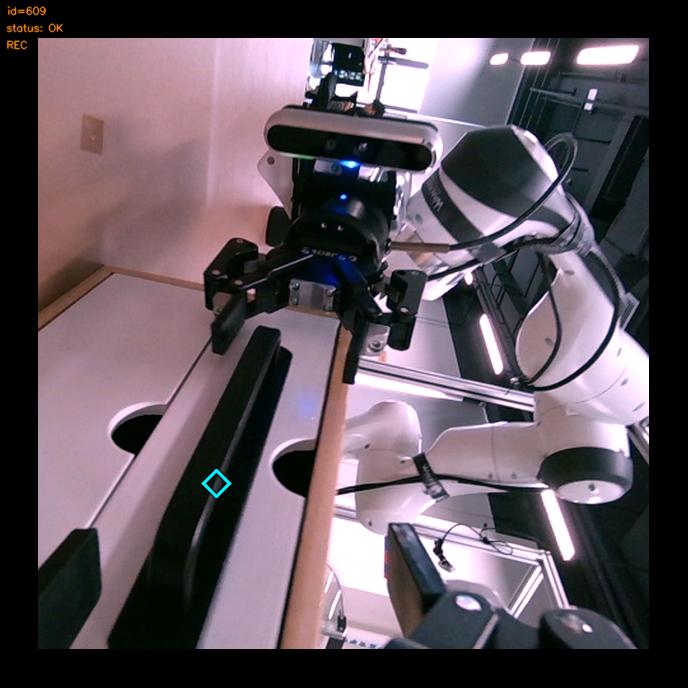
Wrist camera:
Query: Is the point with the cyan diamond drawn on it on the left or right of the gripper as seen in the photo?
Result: left
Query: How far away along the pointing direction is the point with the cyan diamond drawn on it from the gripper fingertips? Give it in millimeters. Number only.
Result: 20
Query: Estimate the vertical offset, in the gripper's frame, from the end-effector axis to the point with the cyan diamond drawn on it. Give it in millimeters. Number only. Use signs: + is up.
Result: 10
